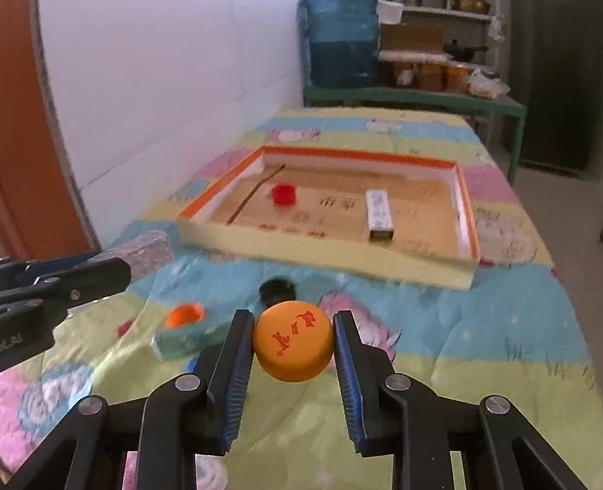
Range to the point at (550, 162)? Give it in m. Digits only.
1.685

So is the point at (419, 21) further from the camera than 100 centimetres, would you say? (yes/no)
Yes

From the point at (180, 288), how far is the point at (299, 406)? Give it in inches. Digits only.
6.2

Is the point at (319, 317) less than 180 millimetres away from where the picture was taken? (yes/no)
Yes

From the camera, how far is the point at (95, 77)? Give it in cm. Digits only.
29.4

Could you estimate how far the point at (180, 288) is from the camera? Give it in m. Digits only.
0.288

